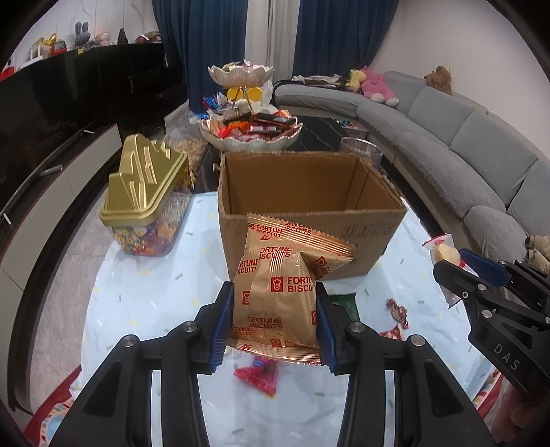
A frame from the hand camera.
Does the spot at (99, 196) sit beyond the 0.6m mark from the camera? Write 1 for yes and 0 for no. 1
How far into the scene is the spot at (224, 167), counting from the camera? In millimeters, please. 281mm.
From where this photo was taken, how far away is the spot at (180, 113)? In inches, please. 19.2in.
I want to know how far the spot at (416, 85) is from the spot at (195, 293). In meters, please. 2.567m.
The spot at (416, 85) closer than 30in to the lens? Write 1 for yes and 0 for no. 0
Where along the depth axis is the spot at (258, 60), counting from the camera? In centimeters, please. 178.3cm.
